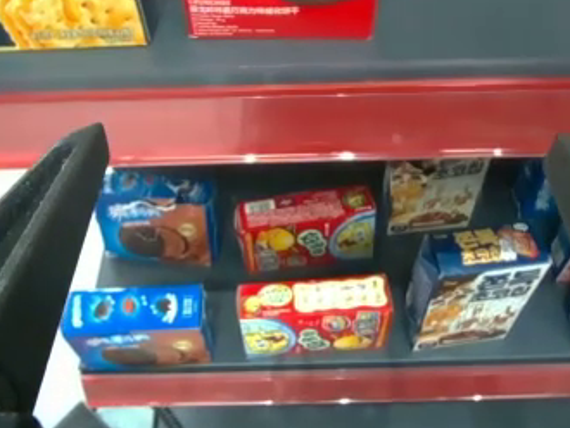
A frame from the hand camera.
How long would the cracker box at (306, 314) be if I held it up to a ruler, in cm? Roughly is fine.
13
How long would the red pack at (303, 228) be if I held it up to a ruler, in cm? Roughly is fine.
14
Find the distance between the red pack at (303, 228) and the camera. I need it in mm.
557
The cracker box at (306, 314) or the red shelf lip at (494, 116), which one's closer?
red shelf lip
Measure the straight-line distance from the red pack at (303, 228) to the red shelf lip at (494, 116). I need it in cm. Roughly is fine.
32
